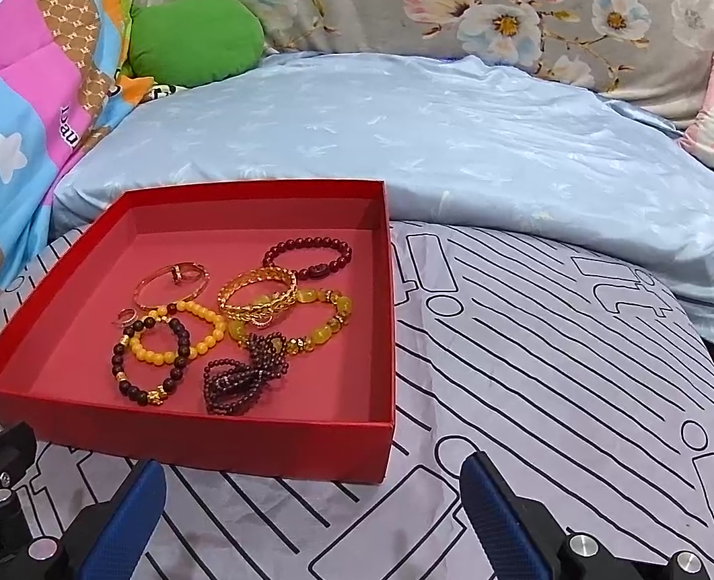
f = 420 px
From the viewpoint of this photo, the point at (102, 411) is 0.156 meters away.
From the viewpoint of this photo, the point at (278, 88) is 0.727 meters away.
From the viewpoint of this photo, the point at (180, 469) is 0.184 meters away.
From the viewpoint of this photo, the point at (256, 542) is 0.158 meters away.
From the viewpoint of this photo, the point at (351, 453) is 0.167 meters away.
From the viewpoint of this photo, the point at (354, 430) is 0.156 meters away.
